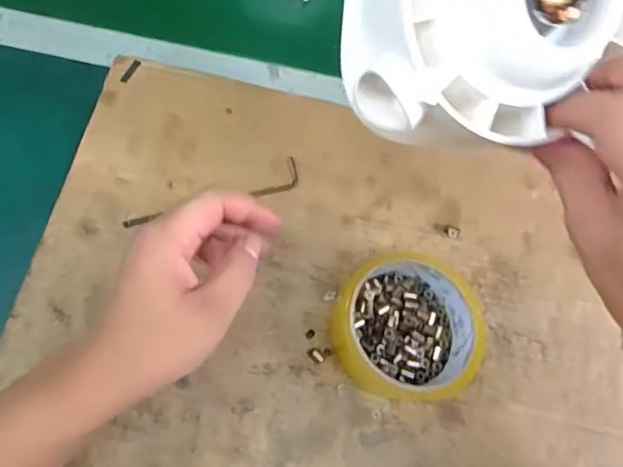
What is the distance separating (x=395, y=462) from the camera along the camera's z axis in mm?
365

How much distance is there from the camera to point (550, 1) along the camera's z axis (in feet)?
0.710

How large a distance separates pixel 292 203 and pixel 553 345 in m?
0.214

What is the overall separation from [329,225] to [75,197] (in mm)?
198

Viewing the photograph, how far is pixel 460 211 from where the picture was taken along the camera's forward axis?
0.427 m

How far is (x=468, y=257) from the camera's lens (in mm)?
417

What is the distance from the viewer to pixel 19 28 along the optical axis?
1.396 ft

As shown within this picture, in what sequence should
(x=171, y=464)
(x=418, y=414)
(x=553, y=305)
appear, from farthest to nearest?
(x=553, y=305), (x=418, y=414), (x=171, y=464)

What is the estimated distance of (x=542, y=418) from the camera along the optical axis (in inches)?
15.42

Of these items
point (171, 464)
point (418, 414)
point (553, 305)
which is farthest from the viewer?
point (553, 305)

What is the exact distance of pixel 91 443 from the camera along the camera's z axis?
1.107 feet

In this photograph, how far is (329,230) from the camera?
0.408 meters

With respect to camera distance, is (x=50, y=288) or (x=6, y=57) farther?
(x=6, y=57)

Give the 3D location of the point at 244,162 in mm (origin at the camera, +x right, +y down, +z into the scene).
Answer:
(-56, -59, 408)

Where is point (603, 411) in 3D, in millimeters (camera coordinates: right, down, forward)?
(195, 116, 399)

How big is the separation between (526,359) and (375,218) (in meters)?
0.143

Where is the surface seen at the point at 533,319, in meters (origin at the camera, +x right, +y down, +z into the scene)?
(0.159, 0.058, 0.413)

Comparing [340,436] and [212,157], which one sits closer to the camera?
[340,436]

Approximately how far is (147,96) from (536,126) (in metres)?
0.295

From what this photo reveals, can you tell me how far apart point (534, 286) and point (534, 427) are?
3.81 inches

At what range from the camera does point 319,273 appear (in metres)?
0.396

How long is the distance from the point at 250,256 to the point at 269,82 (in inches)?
8.02

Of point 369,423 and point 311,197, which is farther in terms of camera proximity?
point 311,197
